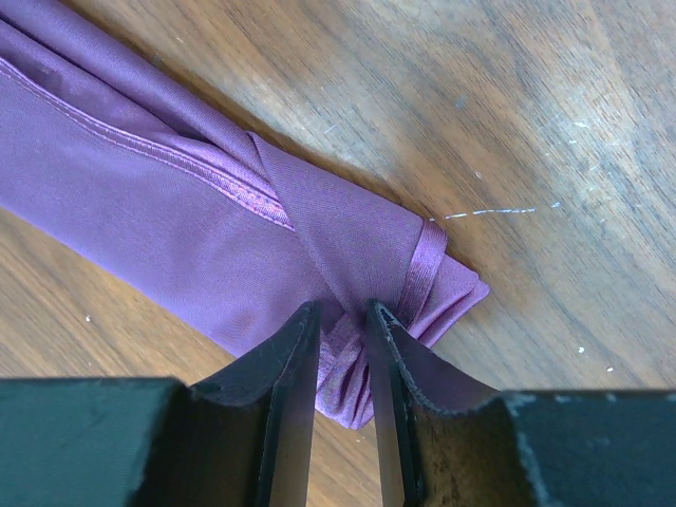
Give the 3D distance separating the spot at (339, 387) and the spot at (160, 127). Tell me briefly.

Around 112 millimetres, point to point.

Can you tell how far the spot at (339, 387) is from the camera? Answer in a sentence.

The spot at (339, 387) sits about 153 millimetres away.

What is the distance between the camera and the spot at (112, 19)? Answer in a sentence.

The spot at (112, 19) sits about 141 millimetres away.

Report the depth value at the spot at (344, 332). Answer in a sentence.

Its depth is about 147 millimetres.

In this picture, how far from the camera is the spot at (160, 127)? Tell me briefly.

Estimated at 141 millimetres.

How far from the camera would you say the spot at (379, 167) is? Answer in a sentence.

Its depth is about 136 millimetres.

